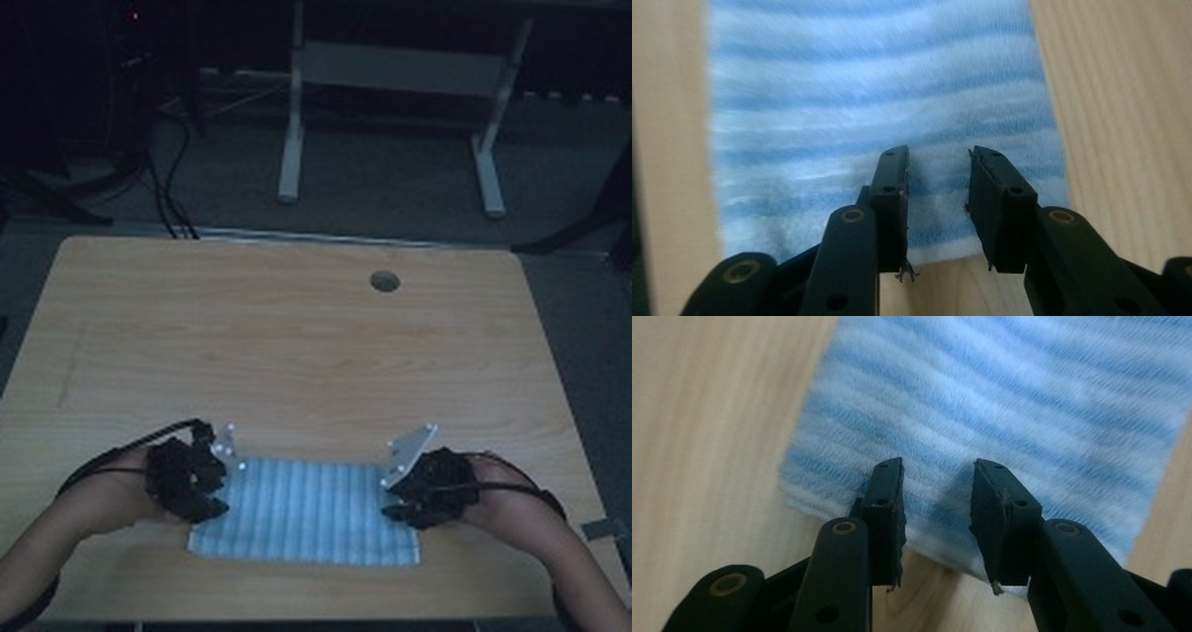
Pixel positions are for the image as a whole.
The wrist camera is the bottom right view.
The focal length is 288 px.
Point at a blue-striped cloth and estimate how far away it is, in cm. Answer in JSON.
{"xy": [1002, 415], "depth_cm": 11.4}
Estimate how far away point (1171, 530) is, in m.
0.13
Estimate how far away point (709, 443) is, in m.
0.13
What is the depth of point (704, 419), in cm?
13.3
